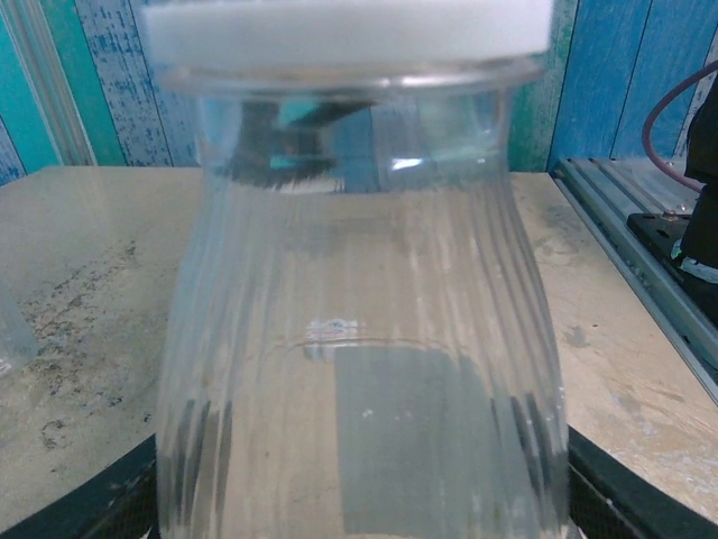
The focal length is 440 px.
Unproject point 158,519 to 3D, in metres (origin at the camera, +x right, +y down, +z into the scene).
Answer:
(-0.035, 0.043, 0.075)

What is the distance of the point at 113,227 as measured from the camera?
45.0 centimetres

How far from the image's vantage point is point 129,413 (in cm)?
24.0

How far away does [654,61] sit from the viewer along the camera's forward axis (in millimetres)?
536

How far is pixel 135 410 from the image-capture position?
0.795 feet

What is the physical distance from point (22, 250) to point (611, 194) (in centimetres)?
61.4

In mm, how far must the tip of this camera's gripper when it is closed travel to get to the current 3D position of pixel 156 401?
195

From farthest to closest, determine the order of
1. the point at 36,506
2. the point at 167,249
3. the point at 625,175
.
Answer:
the point at 625,175 > the point at 167,249 > the point at 36,506

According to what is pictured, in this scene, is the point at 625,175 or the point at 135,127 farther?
the point at 135,127

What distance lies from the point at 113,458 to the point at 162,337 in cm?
9.5

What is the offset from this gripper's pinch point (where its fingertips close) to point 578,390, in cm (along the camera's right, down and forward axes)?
(12.3, 3.5, 15.1)

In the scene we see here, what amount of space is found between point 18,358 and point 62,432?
86 mm

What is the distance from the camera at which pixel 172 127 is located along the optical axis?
0.657m

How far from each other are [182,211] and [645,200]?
50.7cm

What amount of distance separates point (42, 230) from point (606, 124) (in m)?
0.688

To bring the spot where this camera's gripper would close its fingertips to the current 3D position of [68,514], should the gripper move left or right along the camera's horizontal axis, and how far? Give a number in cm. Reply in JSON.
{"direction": "left", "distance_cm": 3.8}

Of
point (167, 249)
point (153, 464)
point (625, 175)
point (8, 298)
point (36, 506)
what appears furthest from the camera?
point (625, 175)

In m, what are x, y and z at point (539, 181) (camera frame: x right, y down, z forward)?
(0.219, -0.109, 0.536)

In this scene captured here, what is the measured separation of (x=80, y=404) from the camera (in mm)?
246

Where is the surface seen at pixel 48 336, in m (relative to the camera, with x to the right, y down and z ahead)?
(-0.216, 0.046, 0.300)

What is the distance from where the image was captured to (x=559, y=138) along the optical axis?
1.952 feet

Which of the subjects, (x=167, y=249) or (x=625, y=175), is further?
(x=625, y=175)

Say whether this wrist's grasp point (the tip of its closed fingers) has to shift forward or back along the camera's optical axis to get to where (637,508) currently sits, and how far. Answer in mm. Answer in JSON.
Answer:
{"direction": "back", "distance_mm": 41}

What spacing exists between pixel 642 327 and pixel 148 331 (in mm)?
337

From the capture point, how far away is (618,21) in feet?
1.698

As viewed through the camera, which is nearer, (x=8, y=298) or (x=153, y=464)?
(x=153, y=464)

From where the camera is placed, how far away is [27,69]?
0.606 m
